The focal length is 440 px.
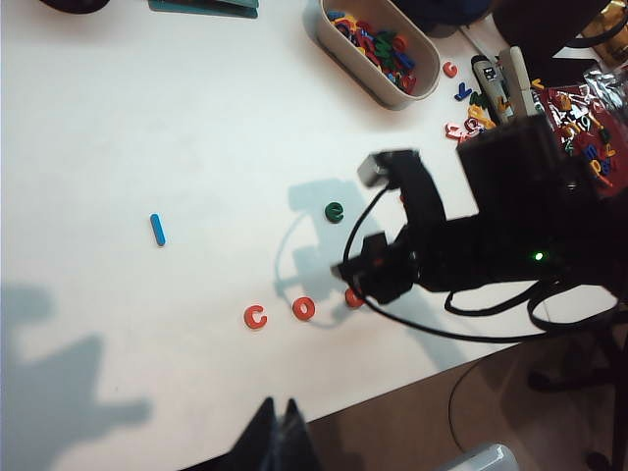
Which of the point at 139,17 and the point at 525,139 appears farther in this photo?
the point at 139,17

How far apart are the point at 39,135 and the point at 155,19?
0.611 ft

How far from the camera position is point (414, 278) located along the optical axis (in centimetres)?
36.3

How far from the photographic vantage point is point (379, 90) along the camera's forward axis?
1.936ft

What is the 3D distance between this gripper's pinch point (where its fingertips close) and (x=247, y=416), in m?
0.369

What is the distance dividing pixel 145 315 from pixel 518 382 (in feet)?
5.256

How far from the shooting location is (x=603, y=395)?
1830 millimetres

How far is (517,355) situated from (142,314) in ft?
5.287

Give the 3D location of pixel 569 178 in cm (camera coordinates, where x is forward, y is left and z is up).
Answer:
(27.5, -15.1, 3.6)

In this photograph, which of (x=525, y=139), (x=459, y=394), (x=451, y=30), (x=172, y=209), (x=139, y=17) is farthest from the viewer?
(x=459, y=394)

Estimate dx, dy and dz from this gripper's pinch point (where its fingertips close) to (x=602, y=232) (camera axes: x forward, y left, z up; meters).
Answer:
(0.157, -0.167, 0.041)

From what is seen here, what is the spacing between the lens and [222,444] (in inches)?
16.40

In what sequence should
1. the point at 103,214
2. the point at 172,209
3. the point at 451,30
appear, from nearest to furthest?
1. the point at 103,214
2. the point at 172,209
3. the point at 451,30

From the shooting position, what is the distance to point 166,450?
396mm

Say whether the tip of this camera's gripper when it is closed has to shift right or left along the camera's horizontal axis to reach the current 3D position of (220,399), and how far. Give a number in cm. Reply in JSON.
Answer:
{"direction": "left", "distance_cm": 8.8}

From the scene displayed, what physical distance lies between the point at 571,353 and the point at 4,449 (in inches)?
77.00

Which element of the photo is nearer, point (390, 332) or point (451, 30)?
point (390, 332)

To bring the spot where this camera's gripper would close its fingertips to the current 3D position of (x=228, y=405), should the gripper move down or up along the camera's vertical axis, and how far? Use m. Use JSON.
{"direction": "down", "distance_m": 0.124}

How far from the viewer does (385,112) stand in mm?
610

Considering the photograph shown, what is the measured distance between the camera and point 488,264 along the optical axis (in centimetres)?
31.6

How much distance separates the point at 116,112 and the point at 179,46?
111 millimetres

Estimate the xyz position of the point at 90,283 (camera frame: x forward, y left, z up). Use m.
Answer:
(0.404, 0.209, -0.042)

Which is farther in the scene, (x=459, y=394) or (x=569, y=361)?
(x=569, y=361)

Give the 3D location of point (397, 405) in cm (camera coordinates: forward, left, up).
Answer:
(142.8, -24.1, -54.0)

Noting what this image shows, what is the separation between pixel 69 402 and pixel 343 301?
11.01 inches

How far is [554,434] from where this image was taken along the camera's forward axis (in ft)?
5.478

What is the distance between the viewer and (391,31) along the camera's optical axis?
619 mm
